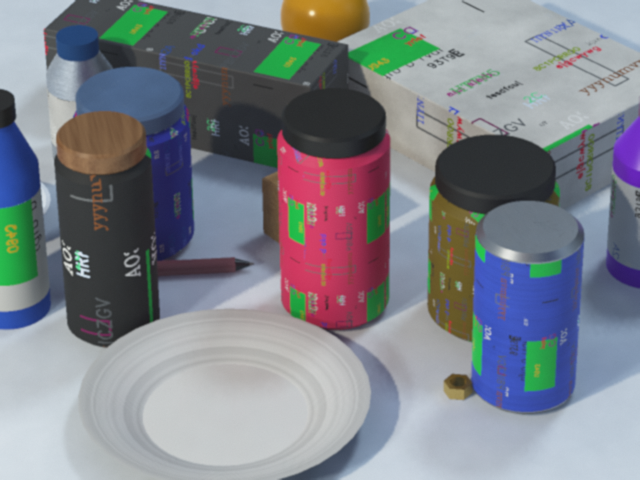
Does the nut at (457,386) sit beyond the 80 centimeters mark from the camera?
yes
What distance separates point (268,159) from the jar at (334,208)?
roughly 23 centimeters
I'd like the distance from the camera to the jar at (334,208).
The jar at (334,208) sits about 155 centimeters away.
Say how far the plate at (224,396) is from the nut at (457,386).
About 15 centimeters.
